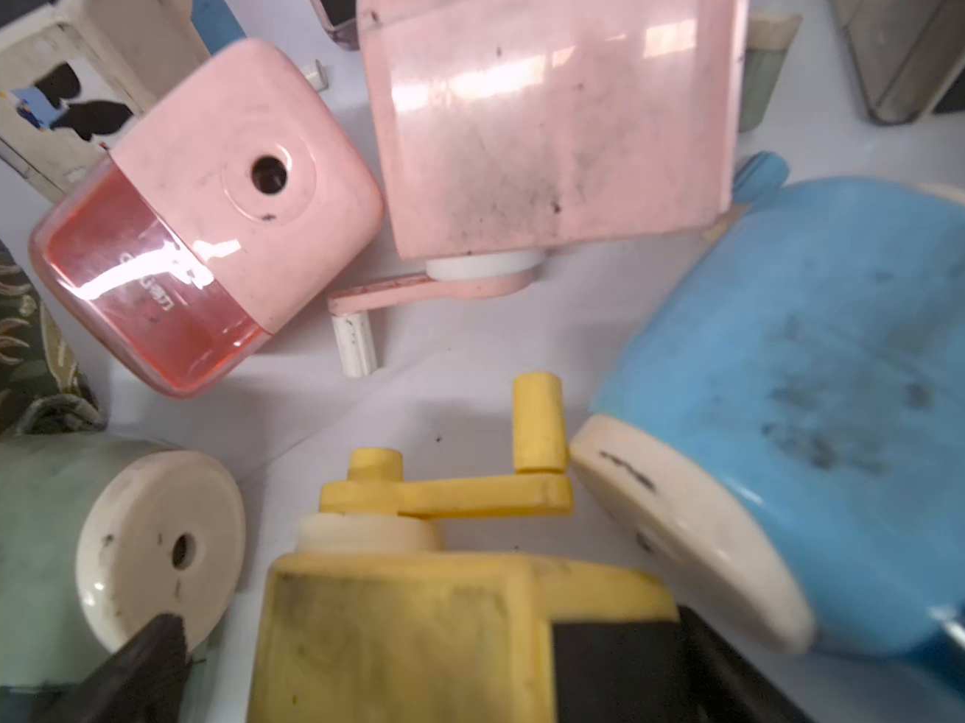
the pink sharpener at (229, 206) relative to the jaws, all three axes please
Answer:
left 0.043 meters, up 0.068 meters, forward 0.056 meters
